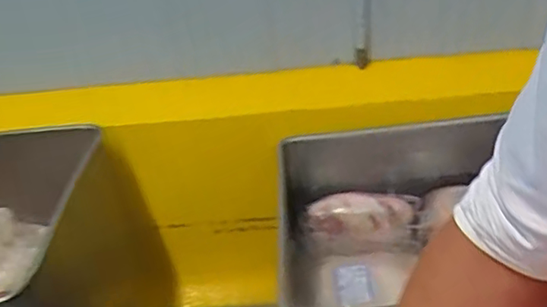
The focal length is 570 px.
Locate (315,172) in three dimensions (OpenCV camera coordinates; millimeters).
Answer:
(109, 48, 1480)

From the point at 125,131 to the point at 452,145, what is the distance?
0.878 metres

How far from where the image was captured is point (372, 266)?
129.2cm

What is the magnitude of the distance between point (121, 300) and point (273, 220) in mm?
529

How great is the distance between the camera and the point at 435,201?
1.399 metres

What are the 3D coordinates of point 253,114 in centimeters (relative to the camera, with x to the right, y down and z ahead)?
(-6.0, -11.6, 169.0)

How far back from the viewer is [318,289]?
123.0 centimetres

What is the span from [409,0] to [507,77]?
1.301 ft

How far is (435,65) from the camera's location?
5.429 ft

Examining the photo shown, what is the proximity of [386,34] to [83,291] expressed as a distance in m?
1.134

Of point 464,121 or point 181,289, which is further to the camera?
point 181,289

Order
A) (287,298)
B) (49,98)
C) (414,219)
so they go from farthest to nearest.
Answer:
1. (49,98)
2. (414,219)
3. (287,298)

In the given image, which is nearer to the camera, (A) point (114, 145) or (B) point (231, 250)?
(A) point (114, 145)

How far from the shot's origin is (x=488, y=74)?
1692 millimetres

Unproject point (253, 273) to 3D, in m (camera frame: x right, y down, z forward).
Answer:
(-0.068, 0.405, 1.931)

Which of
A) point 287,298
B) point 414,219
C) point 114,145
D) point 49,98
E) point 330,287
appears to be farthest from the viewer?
point 49,98

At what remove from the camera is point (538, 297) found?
1.469 ft

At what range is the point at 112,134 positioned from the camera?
5.001ft

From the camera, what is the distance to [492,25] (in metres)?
1.496

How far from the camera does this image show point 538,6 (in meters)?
1.534

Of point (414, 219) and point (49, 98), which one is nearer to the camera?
point (414, 219)

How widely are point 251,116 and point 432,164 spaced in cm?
54.0

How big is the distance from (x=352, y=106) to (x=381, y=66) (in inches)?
5.81
